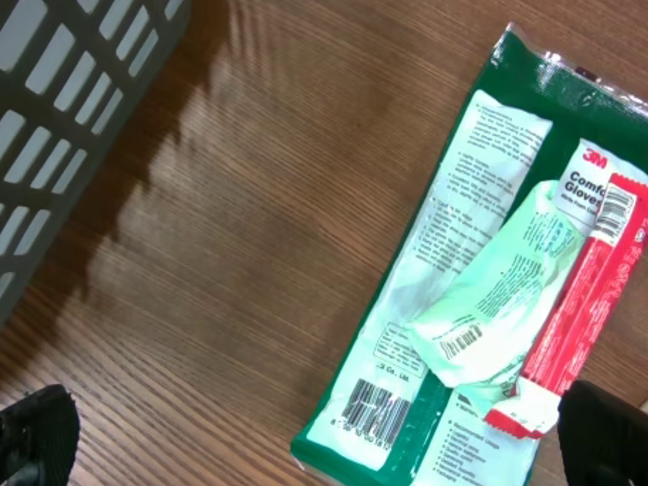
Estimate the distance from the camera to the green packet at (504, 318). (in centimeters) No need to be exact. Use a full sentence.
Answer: By my estimate, the green packet at (504, 318) is 25 cm from the camera.
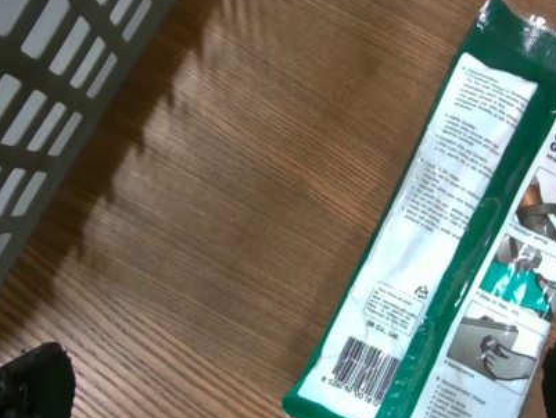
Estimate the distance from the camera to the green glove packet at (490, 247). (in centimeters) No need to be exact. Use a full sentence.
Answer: By my estimate, the green glove packet at (490, 247) is 27 cm from the camera.
